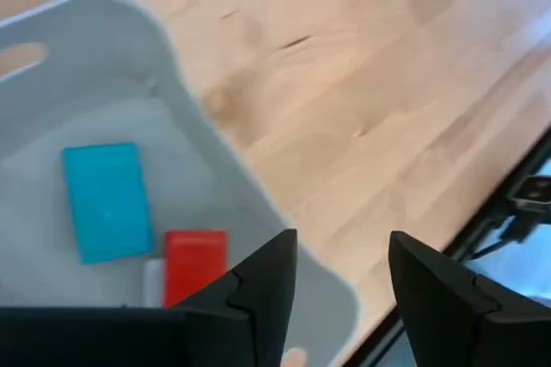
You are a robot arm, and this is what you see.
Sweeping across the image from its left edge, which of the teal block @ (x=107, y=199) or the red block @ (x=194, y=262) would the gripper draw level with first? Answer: the teal block
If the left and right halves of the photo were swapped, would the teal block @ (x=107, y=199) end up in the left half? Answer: no
